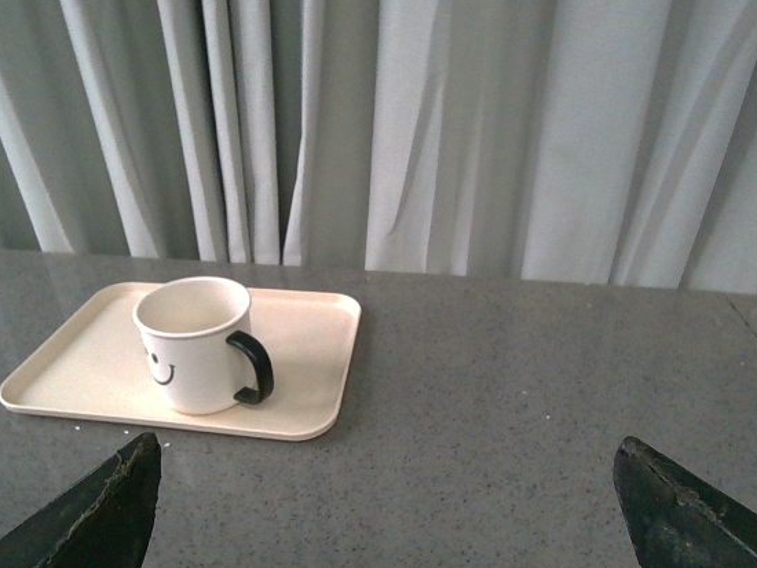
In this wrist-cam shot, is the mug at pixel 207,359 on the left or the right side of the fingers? My answer: left.
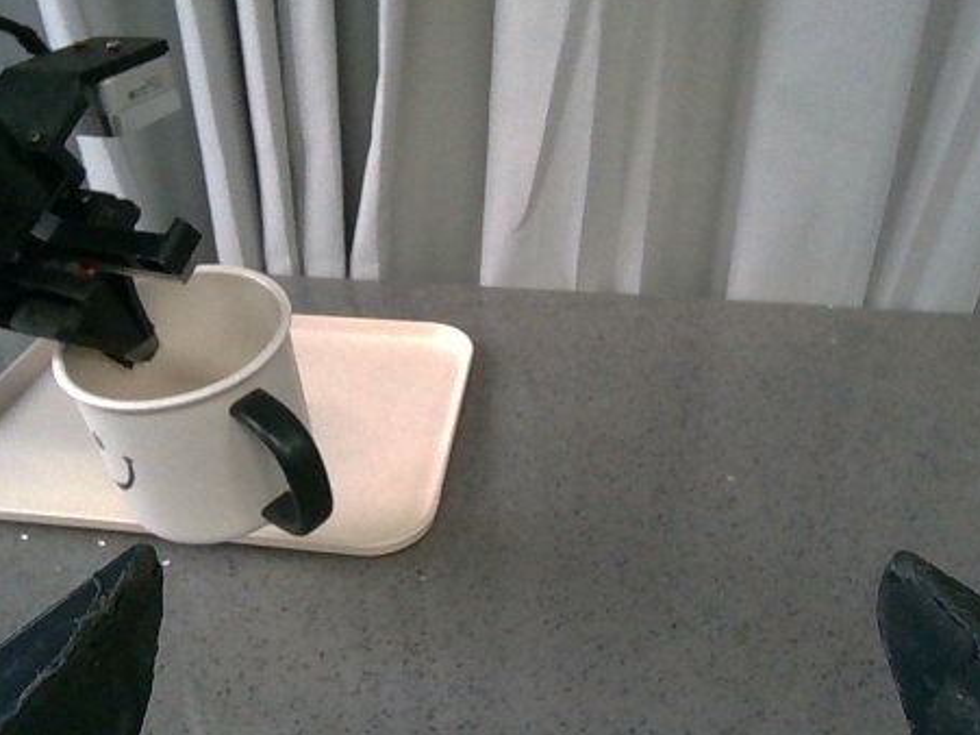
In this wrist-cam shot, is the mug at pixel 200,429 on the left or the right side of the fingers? My answer: left.
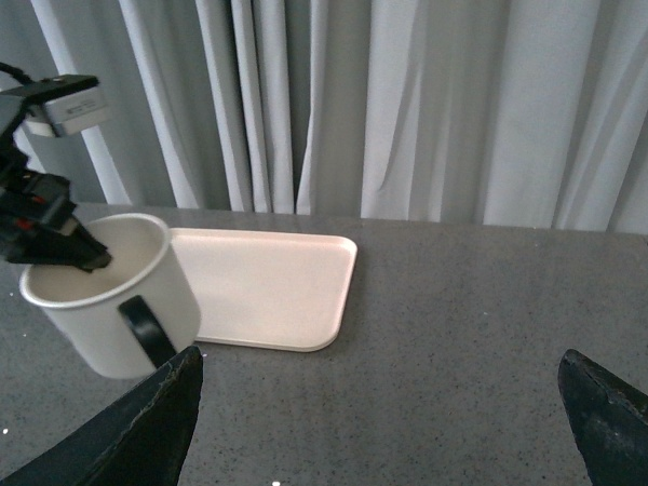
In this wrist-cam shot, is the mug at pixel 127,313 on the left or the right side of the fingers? My answer: left.
